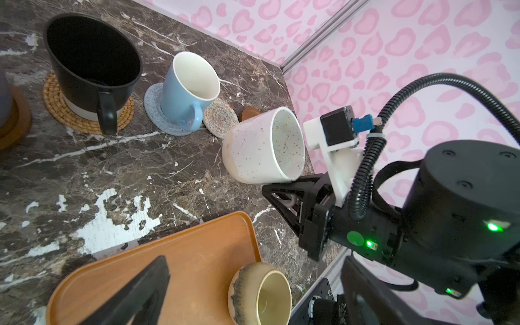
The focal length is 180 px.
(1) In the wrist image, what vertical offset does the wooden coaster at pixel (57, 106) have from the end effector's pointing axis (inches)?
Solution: Up by 1.6 inches
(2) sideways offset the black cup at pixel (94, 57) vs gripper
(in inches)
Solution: Left by 8.5 inches
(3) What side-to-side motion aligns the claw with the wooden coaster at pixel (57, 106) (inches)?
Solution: Left by 10.6 inches
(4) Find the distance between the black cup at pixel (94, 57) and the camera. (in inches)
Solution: 10.0 inches
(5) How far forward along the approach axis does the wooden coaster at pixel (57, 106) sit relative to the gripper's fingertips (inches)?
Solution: 7.9 inches
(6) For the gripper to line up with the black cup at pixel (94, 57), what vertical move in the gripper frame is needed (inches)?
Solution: Up by 3.8 inches
